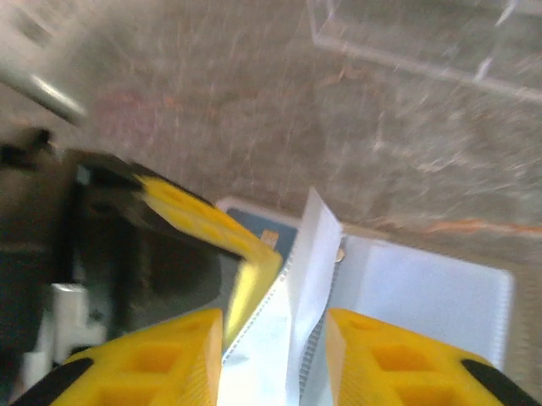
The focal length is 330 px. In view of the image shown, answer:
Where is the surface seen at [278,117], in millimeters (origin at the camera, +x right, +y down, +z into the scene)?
(2, -50, 199)

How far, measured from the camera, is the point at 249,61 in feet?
0.732

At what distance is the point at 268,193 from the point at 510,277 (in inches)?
4.61

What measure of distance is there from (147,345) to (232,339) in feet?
0.157

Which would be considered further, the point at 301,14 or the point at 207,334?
the point at 301,14

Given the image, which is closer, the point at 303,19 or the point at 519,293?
the point at 519,293

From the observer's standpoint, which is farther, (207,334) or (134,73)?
(134,73)

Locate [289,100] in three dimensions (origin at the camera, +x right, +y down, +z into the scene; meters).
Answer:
(0.009, -0.061, 0.201)

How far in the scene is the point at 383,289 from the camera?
0.468 feet

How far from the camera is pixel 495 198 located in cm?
14.5

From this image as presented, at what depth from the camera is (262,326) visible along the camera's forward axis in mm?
143

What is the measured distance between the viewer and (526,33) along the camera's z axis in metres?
0.165

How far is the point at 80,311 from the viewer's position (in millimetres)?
94

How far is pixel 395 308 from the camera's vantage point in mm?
138

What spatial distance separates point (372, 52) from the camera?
7.57 inches

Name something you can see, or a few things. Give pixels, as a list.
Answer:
- pale sleeve leaf (309,254)

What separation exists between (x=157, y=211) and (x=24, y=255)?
0.039 meters

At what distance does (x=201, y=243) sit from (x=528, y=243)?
0.132 m
